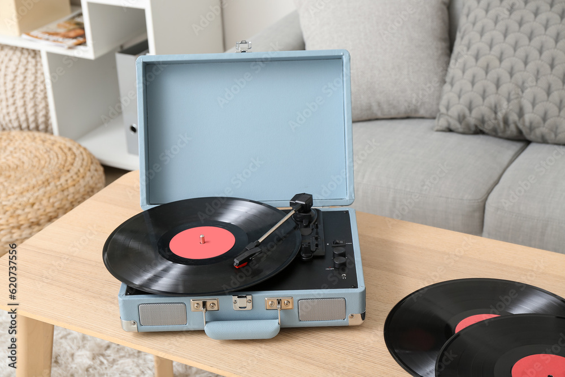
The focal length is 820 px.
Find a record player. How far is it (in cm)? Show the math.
Position in the image: (237, 196)
Opposite edges: (223, 337), (261, 52)
Size in the image = √((261 - 223)² + (337 - 52)²) = 288 px
Actual size ≈ 50.7 cm
Distance = focal length · actual size / size in the image = 820 · 50.7 / 288 = 144.4 cm
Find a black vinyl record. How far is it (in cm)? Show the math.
Position in the image: (199, 273)
Opposite edges: (103, 256), (299, 236)
Size in the image = √((299 - 103)² + (256 - 236)²) = 197 px
Actual size ≈ 31.8 cm
Distance = focal length · actual size / size in the image = 820 · 31.8 / 197 = 132.4 cm
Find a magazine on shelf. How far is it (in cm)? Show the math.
Position in the image: (61, 31)
Opposite edges: (22, 37), (83, 27)
Size in the image = √((83 - 22)² + (37 - 27)²) = 62 px
Actual size ≈ 18.5 cm
Distance = focal length · actual size / size in the image = 820 · 18.5 / 62 = 244.7 cm
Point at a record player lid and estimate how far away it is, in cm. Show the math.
Position in the image: (245, 126)
Opposite edges: (138, 126), (350, 128)
Size in the image = √((350 - 138)² + (128 - 126)²) = 212 px
Actual size ≈ 38.5 cm
Distance = focal length · actual size / size in the image = 820 · 38.5 / 212 = 148.9 cm
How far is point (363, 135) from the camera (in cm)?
206.1
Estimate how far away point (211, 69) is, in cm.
148.8
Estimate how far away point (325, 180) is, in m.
1.500
